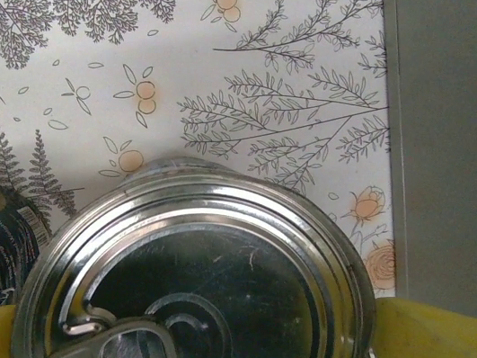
How long is a straight line from the fingertips to the lid near <233, 272>? A rough figure will do. Reply in plain English.
Answer: The straight-line distance between the gripper tips and the lid near <233, 272> is 2 centimetres.
